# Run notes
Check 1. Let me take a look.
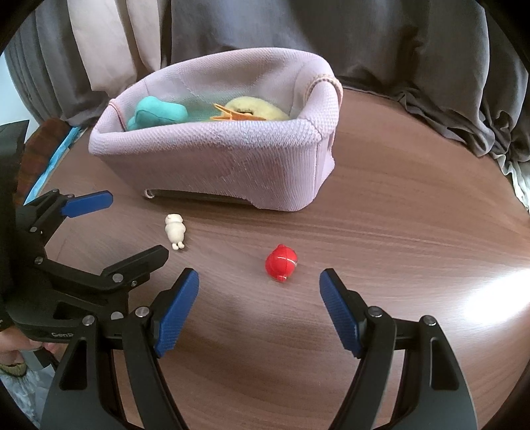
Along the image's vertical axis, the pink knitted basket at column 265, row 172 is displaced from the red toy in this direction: up.
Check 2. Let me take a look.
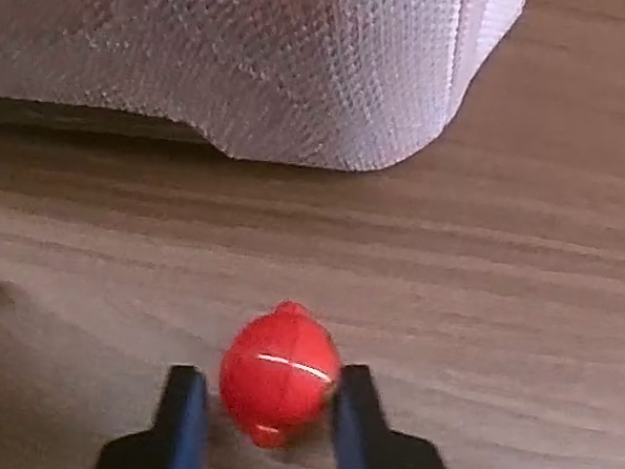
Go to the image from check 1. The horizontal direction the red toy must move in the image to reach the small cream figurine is left.
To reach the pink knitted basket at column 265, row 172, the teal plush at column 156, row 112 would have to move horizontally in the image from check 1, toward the right.
